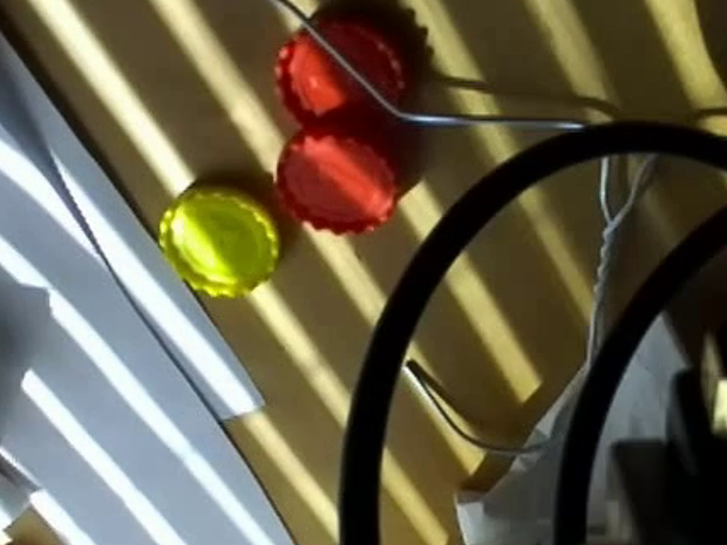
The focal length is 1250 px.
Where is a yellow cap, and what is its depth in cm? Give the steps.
Pixel: (219, 240)
Edges: (178, 198), (261, 281)
Size in the image = √((261 - 178)² + (281 - 198)²) = 117 px
Physical size ≈ 3.1 cm
Distance = focal length × physical size / size in the image = 1250 × 3.1 / 117 = 33.1 cm
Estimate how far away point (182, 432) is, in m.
0.380
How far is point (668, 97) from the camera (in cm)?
30.6
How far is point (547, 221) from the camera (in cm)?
32.9
